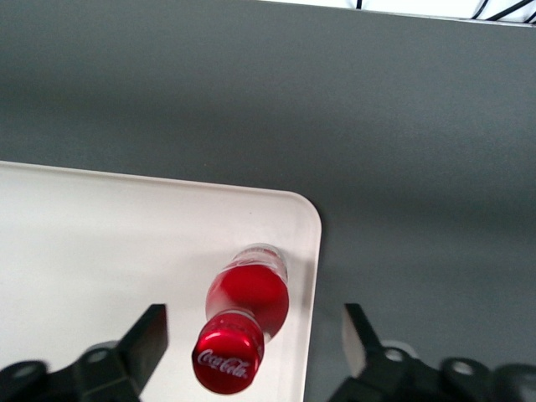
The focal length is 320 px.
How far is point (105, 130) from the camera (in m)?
0.32
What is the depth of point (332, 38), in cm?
32.1
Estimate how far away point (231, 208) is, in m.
0.31
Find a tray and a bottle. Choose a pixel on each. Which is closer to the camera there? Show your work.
Tray: pixel (99, 246), depth ≈ 31.4 cm
Bottle: pixel (235, 331), depth ≈ 13.2 cm
Compare the depths: 13.2 < 31.4
Closer to the camera: bottle
